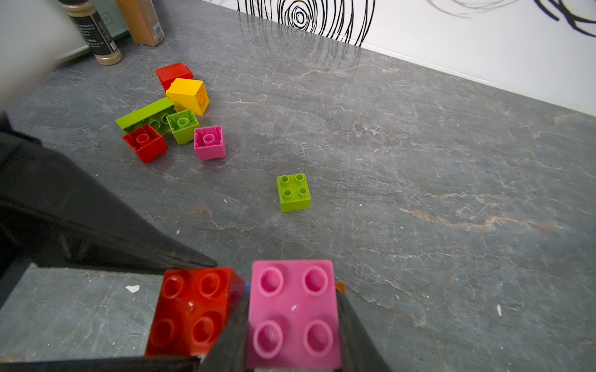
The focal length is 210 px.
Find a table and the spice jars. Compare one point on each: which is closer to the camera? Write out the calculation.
Table: at (451, 161), depth: about 27.7 cm
Spice jars: at (100, 35), depth: about 32.2 cm
Compare the depths: 27.7 < 32.2
Closer: table
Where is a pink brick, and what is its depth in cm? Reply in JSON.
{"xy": [293, 317], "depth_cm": 7.3}
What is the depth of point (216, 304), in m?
0.09
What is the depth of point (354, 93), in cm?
34.7
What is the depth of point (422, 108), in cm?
33.5
